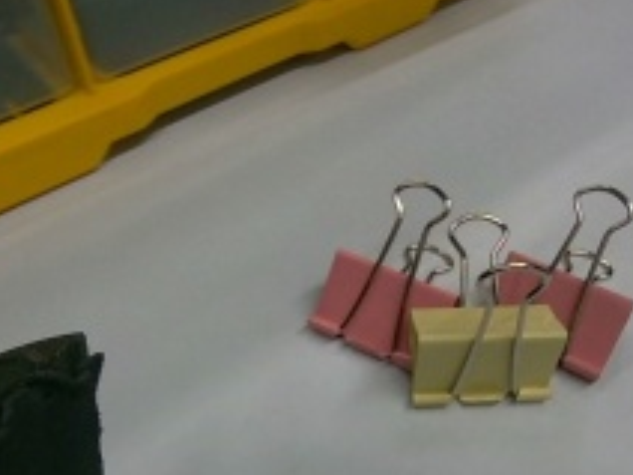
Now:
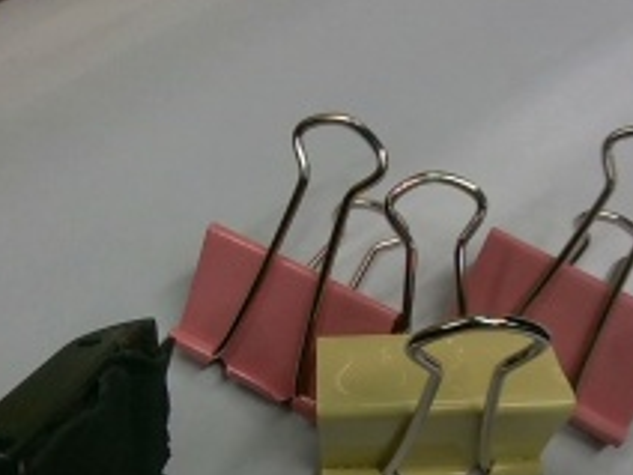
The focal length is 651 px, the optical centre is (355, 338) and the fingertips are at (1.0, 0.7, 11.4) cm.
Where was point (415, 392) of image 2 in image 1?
[474, 325]
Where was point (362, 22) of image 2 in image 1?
[425, 129]
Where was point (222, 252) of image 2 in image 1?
[345, 265]
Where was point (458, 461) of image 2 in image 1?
[497, 390]
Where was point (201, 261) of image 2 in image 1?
[331, 272]
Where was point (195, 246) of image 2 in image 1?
[325, 265]
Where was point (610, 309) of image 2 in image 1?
[584, 294]
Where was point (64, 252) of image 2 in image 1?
[231, 275]
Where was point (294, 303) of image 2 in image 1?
[392, 294]
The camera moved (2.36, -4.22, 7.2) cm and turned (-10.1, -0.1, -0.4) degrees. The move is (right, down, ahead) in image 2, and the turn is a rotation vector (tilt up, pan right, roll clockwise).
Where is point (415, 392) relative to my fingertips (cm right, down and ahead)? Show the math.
Same point in image 1: (474, 325)
Lens distortion: small
With the camera's turn undone = (474, 325) rotated by (10.1, 0.1, 0.4) degrees = (478, 209)
Parallax in y = 209 − 392 = -183 px
Pixels from centre = 209 − 338 = -129 px
Depth = (focal length × move down − pixels from centre × move ahead) ÷ parallax = (651 × (-4.22) − (-129) × 7.2) ÷ (-183) = (-2747.22 − (-928.8)) ÷ (-183) = -1818.42 ÷ (-183) = 9.9 cm
Right of the camera = (x − centre x) × depth ÷ focal length = (415 − 355) × 9.9 ÷ 651 = 0.9 cm
Down from the camera = (y − centre y) × depth ÷ focal length = (392 − 338) × 9.9 ÷ 651 = 0.8 cm
From the fingertips = (right, down, depth) − fingertips = (0.9, 0.8, 9.9) − (1.0, 0.7, 11.4) = (-0.1, 0.1, -1.5) cm
Between the fingers? yes
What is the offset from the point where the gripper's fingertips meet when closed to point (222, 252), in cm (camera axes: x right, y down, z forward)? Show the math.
Same point in image 1: (345, 265)
Lens distortion: small
With the camera's turn undone = (345, 265) rotated by (10.1, 0.1, 0.4) degrees = (347, 145)
Parallax in x = 347 − 222 = 125 px
Pixels from centre = 347 − 355 = -8 px
Depth = (focal length × move right − pixels from centre × move ahead) ÷ parallax = (651 × 2.36 − (-8) × 7.2) ÷ 125 = (1536.36 − (-57.6)) ÷ 125 = 1593.96 ÷ 125 = 12.8 cm
Right of the camera = (x − centre x) × depth ÷ focal length = (222 − 355) × 12.8 ÷ 651 = -2.6 cm
Down from the camera = (y − centre y) × depth ÷ focal length = (252 − 338) × 12.8 ÷ 651 = -1.7 cm
From the fingertips = (right, down, depth) − fingertips = (-2.6, -1.7, 12.8) − (1.0, 0.7, 11.4) = (-3.6, -2.4, 1.4) cm
Between the fingers? no
